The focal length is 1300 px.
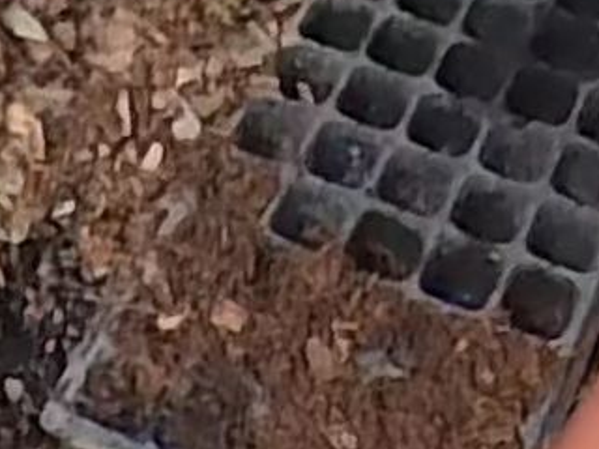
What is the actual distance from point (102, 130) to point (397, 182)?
19.6 centimetres

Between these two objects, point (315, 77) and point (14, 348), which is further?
point (315, 77)

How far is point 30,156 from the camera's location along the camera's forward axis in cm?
81.3

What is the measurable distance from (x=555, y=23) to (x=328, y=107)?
17.8 cm

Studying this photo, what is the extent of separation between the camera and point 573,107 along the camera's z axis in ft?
2.826

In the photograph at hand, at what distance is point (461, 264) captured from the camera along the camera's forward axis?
817mm

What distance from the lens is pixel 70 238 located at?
32.17 inches

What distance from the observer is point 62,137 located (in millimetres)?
824

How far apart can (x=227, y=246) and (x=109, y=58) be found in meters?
0.150

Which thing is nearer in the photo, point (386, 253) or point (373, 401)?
point (373, 401)

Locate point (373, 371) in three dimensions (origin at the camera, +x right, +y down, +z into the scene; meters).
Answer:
(0.044, 0.087, 0.769)

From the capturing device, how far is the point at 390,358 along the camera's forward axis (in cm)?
77.3

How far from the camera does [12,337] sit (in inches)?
31.18

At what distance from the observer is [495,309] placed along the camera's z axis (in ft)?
2.569

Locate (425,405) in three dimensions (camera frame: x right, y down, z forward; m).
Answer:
(0.074, 0.106, 0.756)

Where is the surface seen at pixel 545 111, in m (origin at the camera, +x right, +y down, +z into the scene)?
(0.167, -0.077, 0.868)

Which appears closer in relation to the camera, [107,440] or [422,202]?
[107,440]

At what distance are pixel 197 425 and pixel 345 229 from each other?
16.5 cm

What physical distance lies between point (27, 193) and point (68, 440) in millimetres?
155

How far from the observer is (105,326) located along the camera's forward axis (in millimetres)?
785
